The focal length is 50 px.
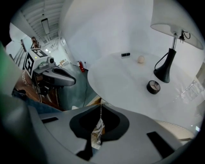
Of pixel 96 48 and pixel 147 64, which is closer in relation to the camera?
pixel 147 64

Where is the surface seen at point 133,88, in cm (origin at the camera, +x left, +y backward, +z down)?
(-10.9, -15.7, 2.6)

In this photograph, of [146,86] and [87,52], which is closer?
[146,86]

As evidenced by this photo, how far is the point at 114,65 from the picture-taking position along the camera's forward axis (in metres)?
0.287

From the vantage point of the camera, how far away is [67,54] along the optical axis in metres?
2.618

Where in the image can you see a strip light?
(44, 25)

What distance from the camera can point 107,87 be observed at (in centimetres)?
18.9

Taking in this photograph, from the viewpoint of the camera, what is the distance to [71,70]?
236.3 cm

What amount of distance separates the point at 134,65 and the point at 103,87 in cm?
22.1

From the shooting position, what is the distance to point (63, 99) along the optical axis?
1.160 meters

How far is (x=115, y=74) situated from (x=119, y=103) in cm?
13.2

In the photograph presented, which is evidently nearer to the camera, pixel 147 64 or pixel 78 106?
pixel 147 64

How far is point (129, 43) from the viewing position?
420 mm

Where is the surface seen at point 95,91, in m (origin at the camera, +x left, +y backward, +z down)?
(0.029, -0.183, 0.039)

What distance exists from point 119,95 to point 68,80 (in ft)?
0.540

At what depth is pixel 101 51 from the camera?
78.0 centimetres

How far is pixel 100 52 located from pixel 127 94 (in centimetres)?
90.5

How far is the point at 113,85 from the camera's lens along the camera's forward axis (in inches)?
7.37
